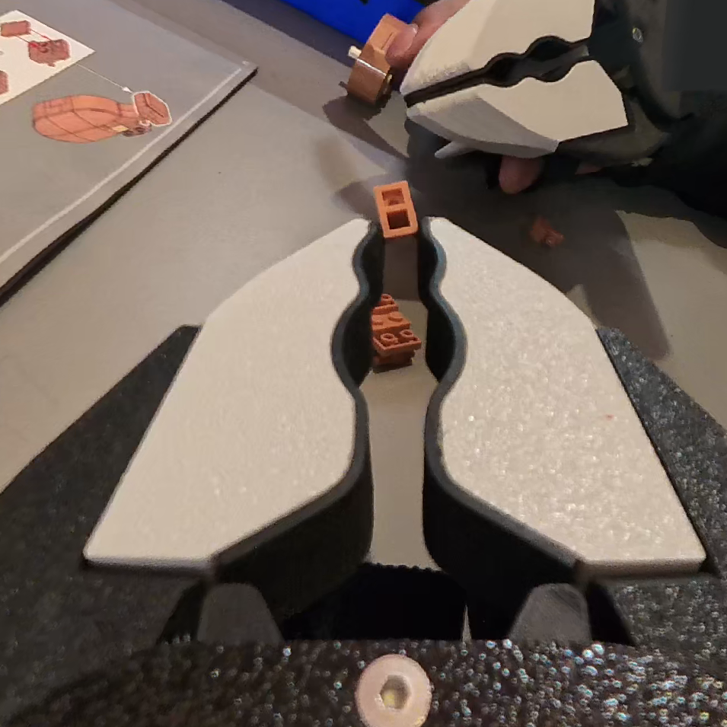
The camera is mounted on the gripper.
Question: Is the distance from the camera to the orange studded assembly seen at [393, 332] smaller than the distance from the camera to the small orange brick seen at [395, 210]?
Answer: No

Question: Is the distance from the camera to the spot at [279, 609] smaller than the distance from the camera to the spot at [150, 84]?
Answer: Yes

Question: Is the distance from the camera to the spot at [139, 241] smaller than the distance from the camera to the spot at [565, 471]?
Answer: No

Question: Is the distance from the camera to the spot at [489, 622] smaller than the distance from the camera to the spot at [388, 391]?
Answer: Yes

